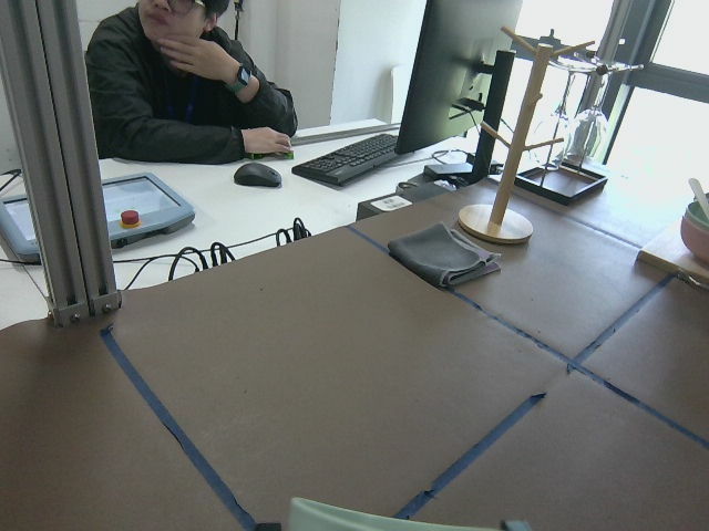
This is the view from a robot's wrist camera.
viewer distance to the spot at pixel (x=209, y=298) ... 618 mm
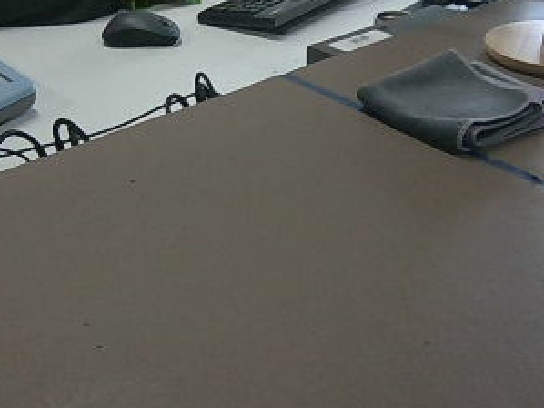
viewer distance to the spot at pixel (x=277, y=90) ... 736 mm
